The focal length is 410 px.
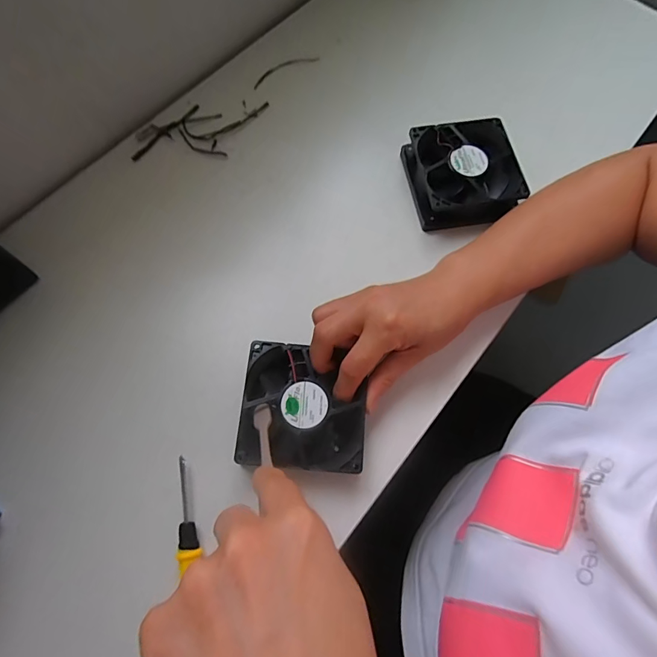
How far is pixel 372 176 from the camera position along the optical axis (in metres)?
0.422

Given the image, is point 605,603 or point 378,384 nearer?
point 605,603

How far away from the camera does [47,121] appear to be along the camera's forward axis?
35.7 cm

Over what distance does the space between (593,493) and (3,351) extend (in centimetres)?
46.2

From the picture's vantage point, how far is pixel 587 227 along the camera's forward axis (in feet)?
1.092

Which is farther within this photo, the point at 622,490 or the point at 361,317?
the point at 361,317

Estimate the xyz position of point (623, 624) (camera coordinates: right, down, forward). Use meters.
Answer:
(0.132, 0.132, 0.183)

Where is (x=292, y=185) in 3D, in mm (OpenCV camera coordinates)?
(-36, -143, 410)

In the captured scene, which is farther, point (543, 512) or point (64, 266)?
point (64, 266)

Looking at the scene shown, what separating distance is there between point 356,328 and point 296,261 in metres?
0.137

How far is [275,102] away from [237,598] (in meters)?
0.447

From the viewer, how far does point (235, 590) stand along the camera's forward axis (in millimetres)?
144

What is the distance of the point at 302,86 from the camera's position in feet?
1.480

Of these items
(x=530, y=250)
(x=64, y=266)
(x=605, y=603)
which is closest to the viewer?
(x=605, y=603)

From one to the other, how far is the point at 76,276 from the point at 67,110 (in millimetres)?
148

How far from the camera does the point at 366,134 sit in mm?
441

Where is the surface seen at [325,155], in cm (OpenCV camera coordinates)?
(-0.3, -17.8, 42.1)

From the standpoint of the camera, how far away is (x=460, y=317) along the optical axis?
31.5 centimetres

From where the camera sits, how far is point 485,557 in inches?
10.21

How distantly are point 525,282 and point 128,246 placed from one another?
1.211 ft

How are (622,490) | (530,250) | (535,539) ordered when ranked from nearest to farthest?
(622,490)
(535,539)
(530,250)

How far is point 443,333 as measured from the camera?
31.1cm

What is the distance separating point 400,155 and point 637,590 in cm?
38.6
